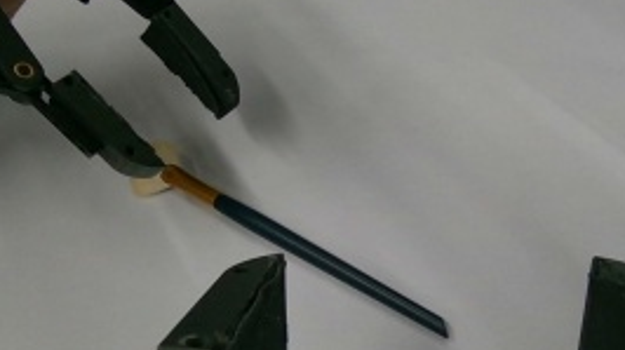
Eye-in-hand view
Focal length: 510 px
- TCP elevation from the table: 0.06 m
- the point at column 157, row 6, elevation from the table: 0.06 m
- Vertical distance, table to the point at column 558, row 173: 0.00 m
